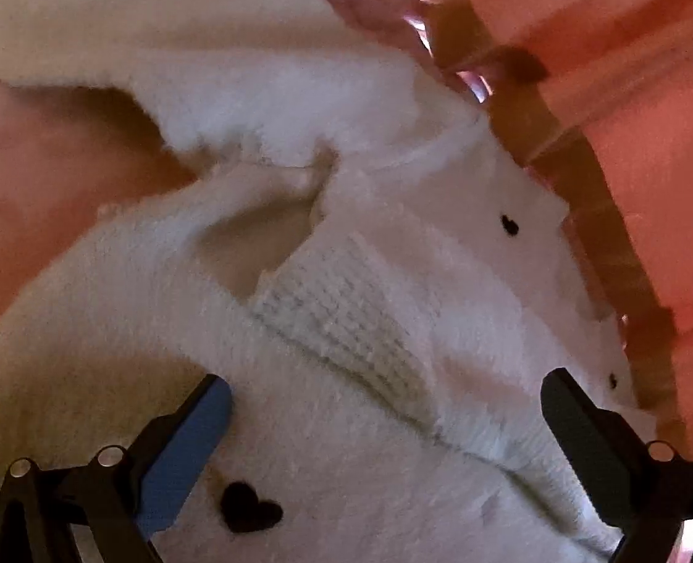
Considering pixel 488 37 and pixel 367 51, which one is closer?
pixel 367 51

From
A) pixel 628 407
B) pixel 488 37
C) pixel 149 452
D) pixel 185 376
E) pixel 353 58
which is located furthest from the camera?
pixel 628 407

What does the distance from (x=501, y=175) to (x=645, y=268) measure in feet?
0.691

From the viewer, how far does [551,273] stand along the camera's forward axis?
248 mm

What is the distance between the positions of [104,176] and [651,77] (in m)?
0.340

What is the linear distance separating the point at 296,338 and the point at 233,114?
2.95 inches

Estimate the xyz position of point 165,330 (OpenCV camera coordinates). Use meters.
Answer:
(-0.050, 0.014, 0.096)

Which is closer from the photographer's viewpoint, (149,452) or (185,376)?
(149,452)

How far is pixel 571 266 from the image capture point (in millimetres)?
285

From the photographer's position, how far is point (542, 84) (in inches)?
9.87

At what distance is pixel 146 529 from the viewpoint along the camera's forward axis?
57 mm

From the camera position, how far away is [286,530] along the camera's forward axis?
0.096 metres

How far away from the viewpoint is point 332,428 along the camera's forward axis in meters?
0.117

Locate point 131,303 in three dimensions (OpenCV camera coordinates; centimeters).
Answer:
(-5.8, 0.7, 9.2)

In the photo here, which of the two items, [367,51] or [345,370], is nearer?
[345,370]

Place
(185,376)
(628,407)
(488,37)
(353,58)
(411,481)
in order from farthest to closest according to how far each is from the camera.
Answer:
(628,407), (488,37), (353,58), (411,481), (185,376)

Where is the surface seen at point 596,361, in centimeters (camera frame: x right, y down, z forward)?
(20.1, 6.8, 25.8)

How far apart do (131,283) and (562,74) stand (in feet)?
1.029

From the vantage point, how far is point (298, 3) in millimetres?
162

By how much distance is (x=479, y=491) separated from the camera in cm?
14.6

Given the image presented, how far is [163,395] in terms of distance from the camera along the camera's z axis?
0.297 ft

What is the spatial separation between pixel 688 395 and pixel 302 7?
0.518 meters

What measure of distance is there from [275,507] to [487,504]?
0.104 meters
